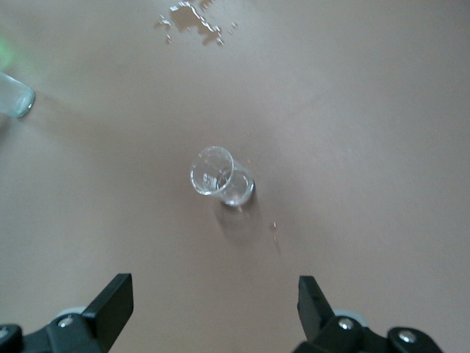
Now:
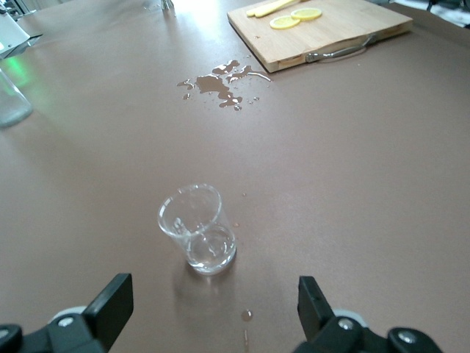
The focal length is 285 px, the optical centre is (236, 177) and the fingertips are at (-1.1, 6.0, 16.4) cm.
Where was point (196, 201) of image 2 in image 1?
[213, 158]
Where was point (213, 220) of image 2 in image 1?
[232, 171]
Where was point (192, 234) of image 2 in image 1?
[221, 189]
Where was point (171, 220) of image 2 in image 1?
[200, 179]
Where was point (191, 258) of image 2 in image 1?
[224, 199]
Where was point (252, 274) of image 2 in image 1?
[272, 198]
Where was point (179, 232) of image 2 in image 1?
[209, 184]
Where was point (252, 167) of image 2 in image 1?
[249, 105]
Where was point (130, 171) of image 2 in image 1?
[149, 134]
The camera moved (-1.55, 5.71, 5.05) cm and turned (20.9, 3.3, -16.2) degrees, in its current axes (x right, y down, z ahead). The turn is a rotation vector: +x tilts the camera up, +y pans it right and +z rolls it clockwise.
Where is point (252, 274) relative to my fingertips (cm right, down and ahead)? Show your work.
In image 1: (272, 198)
Lens distortion: small
With the camera's turn undone = (272, 198) rotated by (-20.9, -3.3, 16.2) degrees = (235, 317)
Disparity in y = 317 - 274 = 43 px
Pixels from centre = 317 - 177 = 140 px
Depth = (focal length * move down - pixels from centre * move ahead) / disparity = (285 * 5.71 - 140 * 5.05) / 43 = (1627.35 - 707) / 43 = 920.35 / 43 = 21.4 cm
Right of the camera = (x - centre x) * depth / focal length = (252 - 236) * 21.4 / 285 = 1.2 cm
Down from the camera = (y - centre y) * depth / focal length = (274 - 177) * 21.4 / 285 = 7.3 cm
From the fingertips = (right, down, depth) - fingertips = (1.2, 7.3, 21.4) - (-1.1, 6.0, 16.4) = (2.3, 1.3, 5.0) cm
Is that point where the fingertips would close? no
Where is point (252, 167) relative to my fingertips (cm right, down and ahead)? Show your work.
In image 1: (249, 105)
Lens distortion: small
With the camera's turn undone = (249, 105) rotated by (-20.9, -3.3, 16.2) degrees = (237, 213)
Disparity in y = 213 - 167 = 46 px
Pixels from centre = 213 - 177 = 36 px
Depth = (focal length * move down - pixels from centre * move ahead) / disparity = (285 * 5.71 - 36 * 5.05) / 46 = (1627.35 - 181.8) / 46 = 1445.55 / 46 = 31.4 cm
Right of the camera = (x - centre x) * depth / focal length = (252 - 236) * 31.4 / 285 = 1.8 cm
Down from the camera = (y - centre y) * depth / focal length = (167 - 177) * 31.4 / 285 = -1.1 cm
From the fingertips = (right, down, depth) - fingertips = (1.8, -1.1, 31.4) - (-1.1, 6.0, 16.4) = (2.9, -7.1, 15.0) cm
Is that point where the fingertips would close? no
